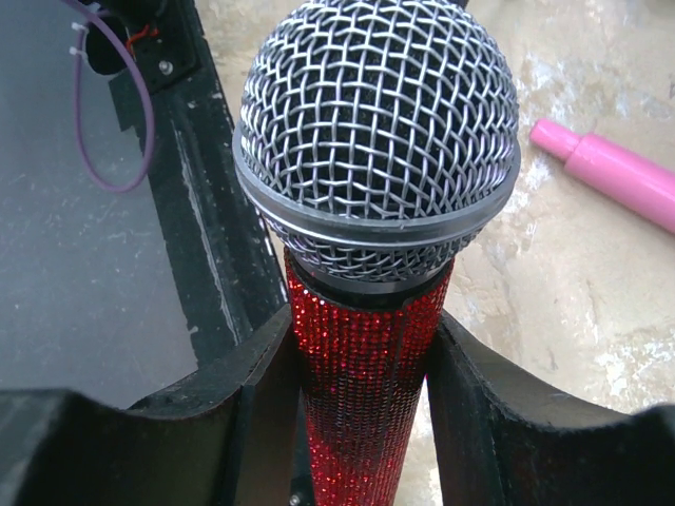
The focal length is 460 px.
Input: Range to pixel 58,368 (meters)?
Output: 0.521m
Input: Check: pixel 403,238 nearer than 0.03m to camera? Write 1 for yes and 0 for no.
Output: 0
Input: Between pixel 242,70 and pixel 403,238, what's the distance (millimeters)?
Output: 449mm
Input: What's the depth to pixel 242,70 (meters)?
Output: 0.468m
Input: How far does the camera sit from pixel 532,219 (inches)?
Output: 13.6in
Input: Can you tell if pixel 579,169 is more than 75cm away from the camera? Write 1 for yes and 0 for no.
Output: 0
